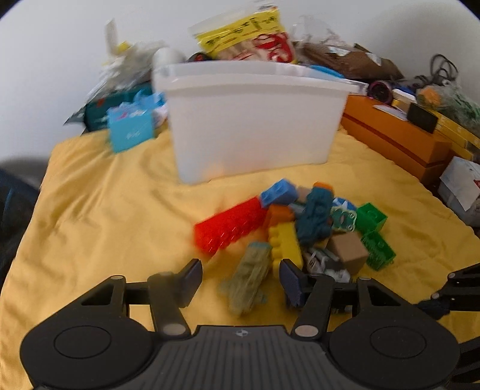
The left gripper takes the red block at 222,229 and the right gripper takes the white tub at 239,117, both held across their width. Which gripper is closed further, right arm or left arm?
left arm
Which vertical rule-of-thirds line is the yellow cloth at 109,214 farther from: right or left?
right
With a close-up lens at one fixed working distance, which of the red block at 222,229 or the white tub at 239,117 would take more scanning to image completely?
the white tub
